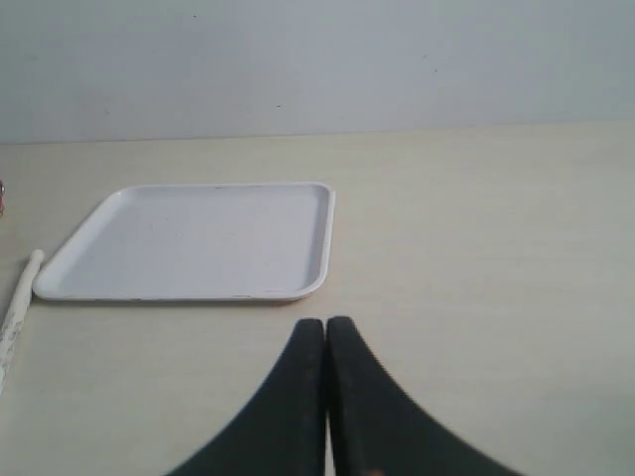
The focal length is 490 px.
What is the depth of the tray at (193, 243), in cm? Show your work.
Actual size ≈ 25.9 cm
Opposite edges: (67, 241), (329, 241)
Apparent size = 329 − 67 = 262 px
Distance = focal length × actual size / apparent size = 490 × 25.9 / 262 = 48.4 cm
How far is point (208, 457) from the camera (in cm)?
6.5
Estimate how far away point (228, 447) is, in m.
0.068
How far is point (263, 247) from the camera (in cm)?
46.6
